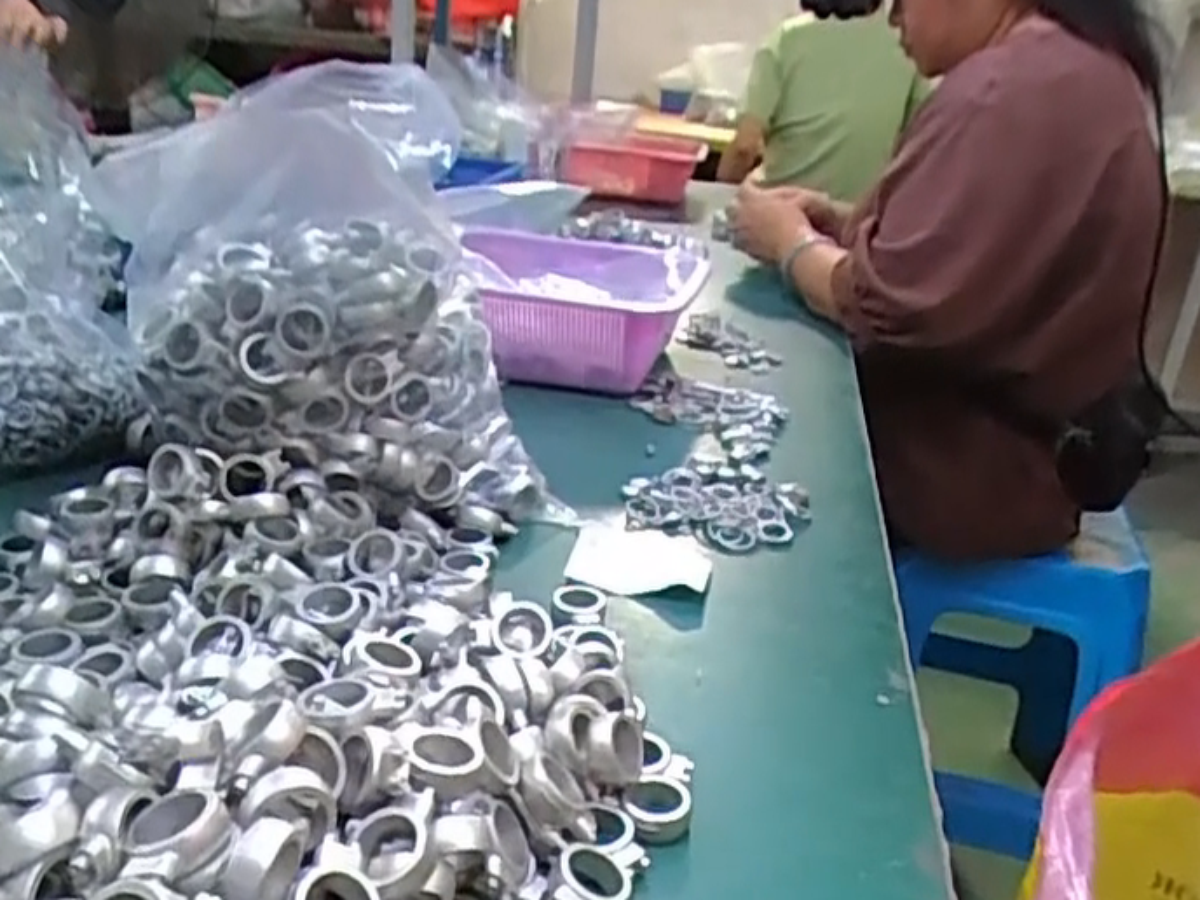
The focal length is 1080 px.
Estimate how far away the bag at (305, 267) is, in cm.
57.6
